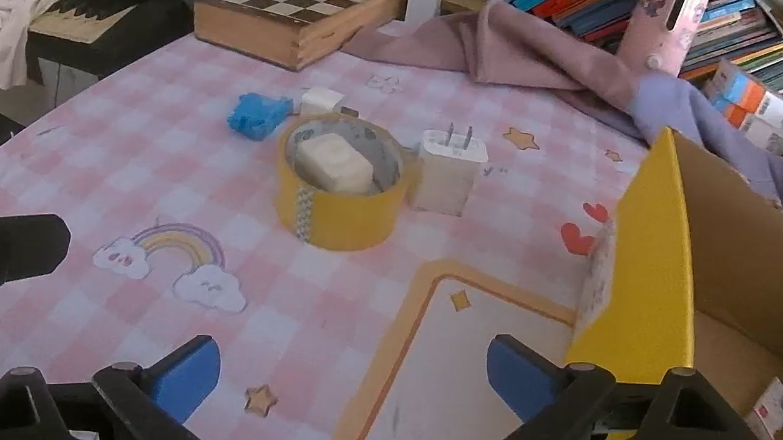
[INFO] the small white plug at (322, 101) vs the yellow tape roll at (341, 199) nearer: The yellow tape roll
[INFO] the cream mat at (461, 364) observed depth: 0.248 m
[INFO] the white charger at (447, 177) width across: 0.041 m
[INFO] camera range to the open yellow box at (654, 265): 0.183 m
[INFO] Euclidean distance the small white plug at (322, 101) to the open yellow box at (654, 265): 0.277 m
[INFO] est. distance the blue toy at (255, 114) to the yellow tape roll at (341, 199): 0.134 m
